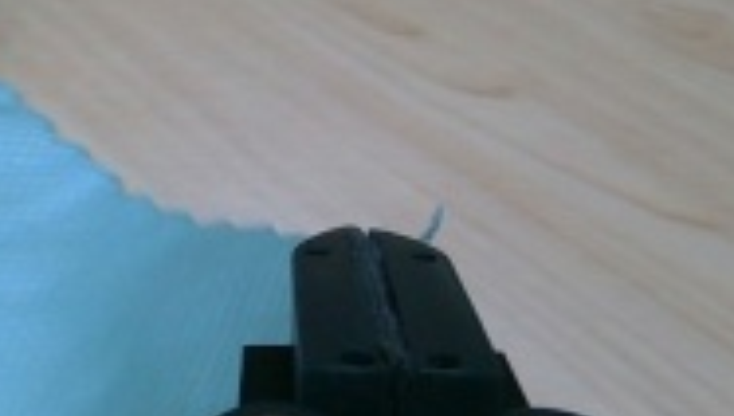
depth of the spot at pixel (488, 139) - 0.234 m
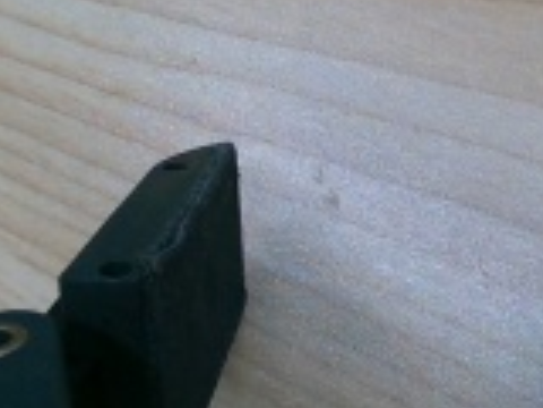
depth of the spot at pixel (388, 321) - 0.103 m
